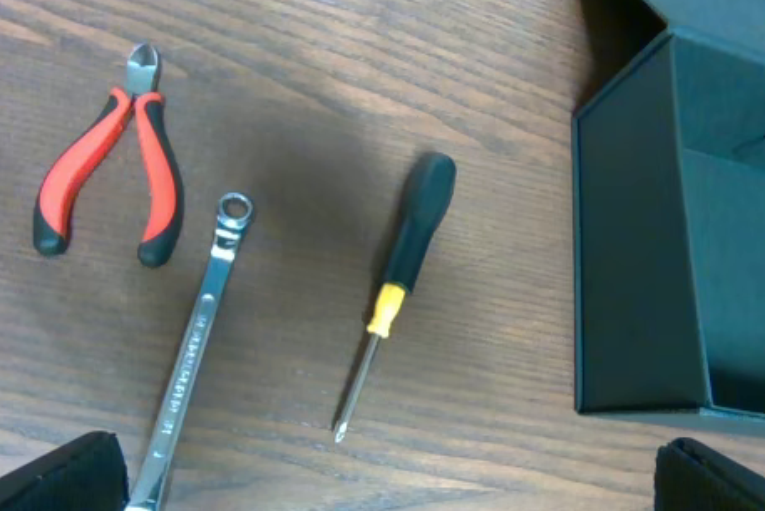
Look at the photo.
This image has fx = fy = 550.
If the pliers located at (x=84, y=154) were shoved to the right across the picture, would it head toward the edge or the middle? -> the middle
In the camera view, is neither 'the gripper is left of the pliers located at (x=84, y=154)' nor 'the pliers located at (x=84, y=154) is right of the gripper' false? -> no
